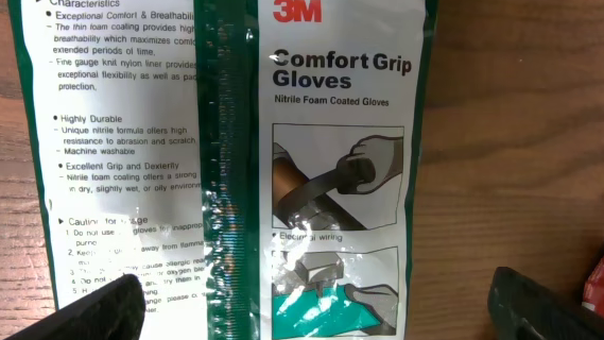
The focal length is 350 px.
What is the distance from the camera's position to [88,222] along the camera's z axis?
0.12 meters

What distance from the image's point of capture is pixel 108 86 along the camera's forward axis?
0.11 meters

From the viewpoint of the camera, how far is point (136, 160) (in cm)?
11.7

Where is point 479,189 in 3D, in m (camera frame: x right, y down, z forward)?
(0.084, 0.009, 0.160)

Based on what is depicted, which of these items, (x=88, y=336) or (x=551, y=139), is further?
(x=551, y=139)

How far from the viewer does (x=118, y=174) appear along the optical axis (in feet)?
0.38

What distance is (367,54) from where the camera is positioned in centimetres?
12.2

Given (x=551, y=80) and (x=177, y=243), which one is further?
(x=551, y=80)

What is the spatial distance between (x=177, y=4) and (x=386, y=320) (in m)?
0.14

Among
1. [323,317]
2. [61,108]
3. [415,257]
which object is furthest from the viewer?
[415,257]

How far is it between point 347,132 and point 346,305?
2.73 inches

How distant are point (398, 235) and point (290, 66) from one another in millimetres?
76

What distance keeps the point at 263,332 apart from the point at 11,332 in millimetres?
94

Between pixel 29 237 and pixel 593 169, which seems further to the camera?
pixel 593 169

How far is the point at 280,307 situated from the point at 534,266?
0.447ft

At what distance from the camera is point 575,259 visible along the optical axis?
180 millimetres

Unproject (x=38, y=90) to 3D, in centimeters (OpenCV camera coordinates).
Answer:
(-8.3, -2.5, 11.0)

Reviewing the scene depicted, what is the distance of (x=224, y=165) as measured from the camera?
122 millimetres

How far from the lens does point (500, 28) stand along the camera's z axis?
0.15 m

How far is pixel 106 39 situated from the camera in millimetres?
110

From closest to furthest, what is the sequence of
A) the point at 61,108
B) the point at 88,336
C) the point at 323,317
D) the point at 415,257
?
the point at 88,336
the point at 61,108
the point at 323,317
the point at 415,257

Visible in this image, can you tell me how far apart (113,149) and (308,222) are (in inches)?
2.82

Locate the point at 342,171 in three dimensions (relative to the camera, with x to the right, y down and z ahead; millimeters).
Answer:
(15, 1, 127)
